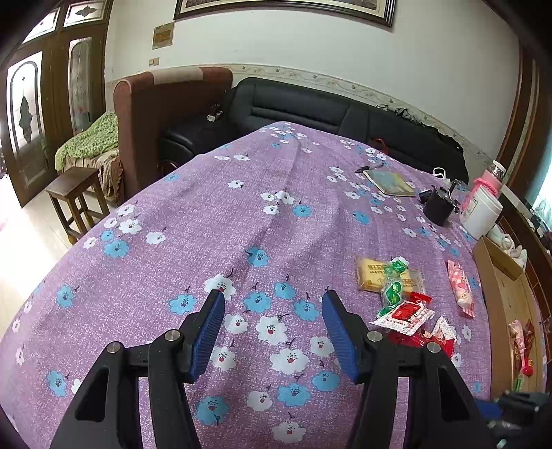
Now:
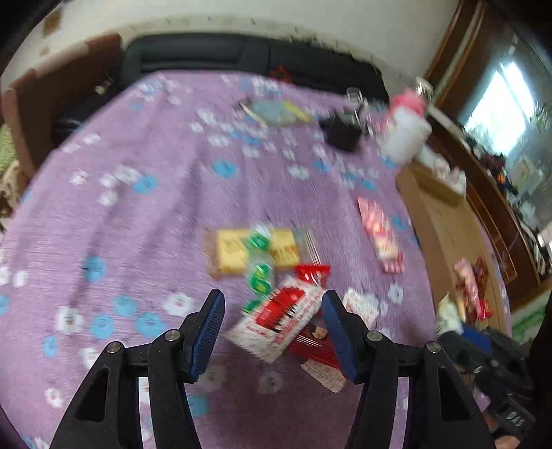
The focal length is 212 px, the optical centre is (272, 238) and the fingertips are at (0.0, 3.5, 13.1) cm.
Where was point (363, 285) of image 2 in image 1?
[447, 318]
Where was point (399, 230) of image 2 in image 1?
[473, 288]
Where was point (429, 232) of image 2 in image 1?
[495, 294]
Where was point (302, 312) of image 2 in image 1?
[421, 316]
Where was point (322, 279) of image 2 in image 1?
[426, 305]
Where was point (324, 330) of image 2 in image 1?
[429, 334]
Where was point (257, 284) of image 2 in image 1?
[392, 295]
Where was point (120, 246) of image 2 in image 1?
[283, 247]
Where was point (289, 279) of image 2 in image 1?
[408, 299]
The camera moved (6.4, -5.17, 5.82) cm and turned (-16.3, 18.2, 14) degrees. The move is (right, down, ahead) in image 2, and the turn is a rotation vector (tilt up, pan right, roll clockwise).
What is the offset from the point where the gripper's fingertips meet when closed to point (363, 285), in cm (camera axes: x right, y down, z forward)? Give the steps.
Match in image 1: (447, 318)
Lens distortion: too large to triangulate
Depth by eye: about 18.0 cm
Right of the camera: about 8.3 cm
Down from the camera: about 4.4 cm
From the fingertips = (right, down, depth) - fingertips = (8.3, 4.4, 18.0) - (0.0, 3.5, 13.1) = (8.3, 0.9, 4.9) cm
Would closing now pinch that exact spot? no
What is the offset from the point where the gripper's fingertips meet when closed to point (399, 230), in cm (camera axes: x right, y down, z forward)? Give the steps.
Match in image 1: (473, 288)
Lens distortion: too large to triangulate
Depth by eye: about 23.3 cm
Right of the camera: about 16.0 cm
Down from the camera: about -1.0 cm
From the fingertips = (right, down, depth) - fingertips = (16.0, -1.0, 23.3) - (0.0, 3.5, 13.1) = (16.0, -4.5, 10.2) cm
Would closing now pinch that exact spot? no
